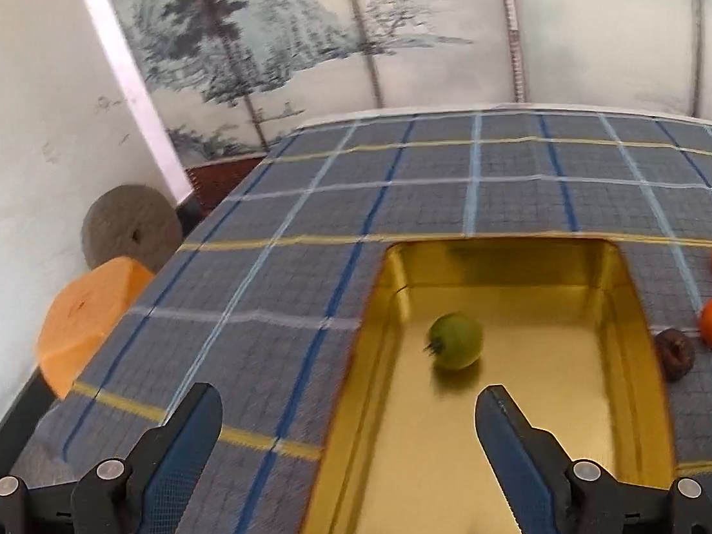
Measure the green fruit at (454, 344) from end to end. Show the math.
Real size ~ 3.6 cm
Edges: (454, 313), (454, 370)
Size in pixels = 370 - 313 = 57 px
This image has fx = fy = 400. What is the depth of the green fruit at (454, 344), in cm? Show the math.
Distance = focal length * real size / size in pixels = 400 * 3.6 / 57 = 25.3 cm
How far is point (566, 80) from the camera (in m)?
0.753
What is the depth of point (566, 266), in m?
0.261
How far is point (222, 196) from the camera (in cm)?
170.6
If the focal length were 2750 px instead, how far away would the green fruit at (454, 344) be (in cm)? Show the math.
Distance = focal length * real size / size in pixels = 2750 * 3.6 / 57 = 173.7 cm
